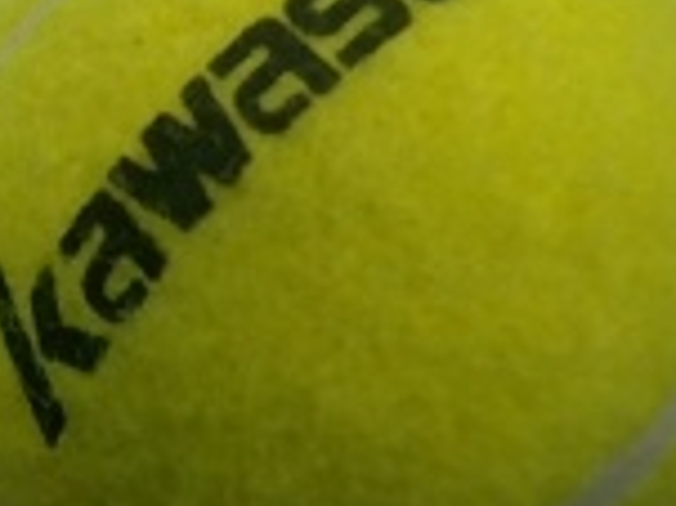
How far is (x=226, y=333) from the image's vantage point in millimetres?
48

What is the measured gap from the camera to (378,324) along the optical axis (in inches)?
1.85

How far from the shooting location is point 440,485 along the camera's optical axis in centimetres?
4.9

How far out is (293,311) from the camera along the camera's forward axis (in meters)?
0.047

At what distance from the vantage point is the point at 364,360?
4.7 cm

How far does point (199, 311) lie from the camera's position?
0.158ft

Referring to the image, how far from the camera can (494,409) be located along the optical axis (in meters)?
0.048

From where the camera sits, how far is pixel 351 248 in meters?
0.047

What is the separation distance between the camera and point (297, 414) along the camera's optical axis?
48 millimetres

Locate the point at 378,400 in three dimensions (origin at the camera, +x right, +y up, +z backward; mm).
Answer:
(2, -7, -48)
